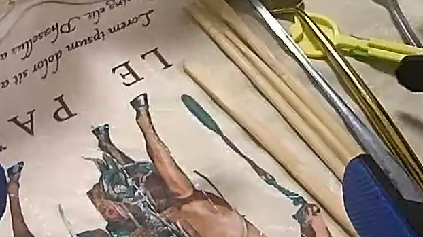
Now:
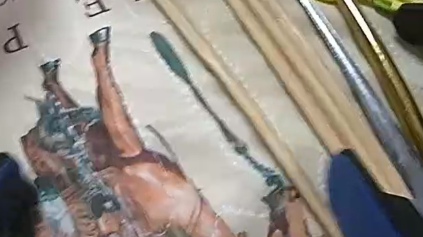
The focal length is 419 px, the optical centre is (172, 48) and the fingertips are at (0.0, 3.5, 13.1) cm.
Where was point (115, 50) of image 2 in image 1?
[155, 112]
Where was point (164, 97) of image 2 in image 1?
[202, 147]
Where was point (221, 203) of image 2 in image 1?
[262, 223]
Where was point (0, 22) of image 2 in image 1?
[45, 93]
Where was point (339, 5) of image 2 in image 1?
[328, 59]
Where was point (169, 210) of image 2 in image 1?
[223, 234]
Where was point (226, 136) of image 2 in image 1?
[256, 172]
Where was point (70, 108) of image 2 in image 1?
[127, 164]
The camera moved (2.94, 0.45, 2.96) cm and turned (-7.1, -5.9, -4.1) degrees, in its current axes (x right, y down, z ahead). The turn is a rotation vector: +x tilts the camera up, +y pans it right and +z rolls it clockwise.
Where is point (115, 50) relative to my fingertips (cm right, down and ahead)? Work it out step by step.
In image 1: (155, 112)
Lens distortion: small
Without the rotation = (155, 112) rotated by (7.1, 5.9, 4.1) degrees = (196, 60)
Disparity in x = 196 - 115 = 81 px
Pixels from centre = 196 - 172 = 24 px
Depth = (focal length * move right - pixels from centre * move ahead) / disparity = (419 * 2.94 - 24 * 2.96) / 81 = (1231.86 - 71.04) / 81 = 1160.82 / 81 = 14.3 cm
Right of the camera = (x - centre x) * depth / focal length = (115 - 172) * 14.3 / 419 = -1.9 cm
Down from the camera = (y - centre y) * depth / focal length = (50 - 48) * 14.3 / 419 = 0.1 cm
Offset = (right, down, depth) - fingertips = (-1.9, 0.1, 14.3) - (0.0, 3.5, 13.1) = (-1.9, -3.4, 1.2) cm
Between the fingers? no
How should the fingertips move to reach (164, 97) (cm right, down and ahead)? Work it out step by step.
In image 1: (202, 147)
Lens distortion: small
Without the rotation = (202, 147) rotated by (7.1, 5.9, 4.1) degrees = (239, 98)
Disparity in x = 239 - 164 = 75 px
Pixels from centre = 239 - 172 = 67 px
Depth = (focal length * move right - pixels from centre * move ahead) / disparity = (419 * 2.94 - 67 * 2.96) / 75 = (1231.86 - 198.32) / 75 = 1033.54 / 75 = 13.8 cm
Right of the camera = (x - centre x) * depth / focal length = (164 - 172) * 13.8 / 419 = -0.3 cm
Down from the camera = (y - centre y) * depth / focal length = (97 - 48) * 13.8 / 419 = 1.6 cm
Offset = (right, down, depth) - fingertips = (-0.3, 1.6, 13.8) - (0.0, 3.5, 13.1) = (-0.3, -1.9, 0.7) cm
Between the fingers? maybe
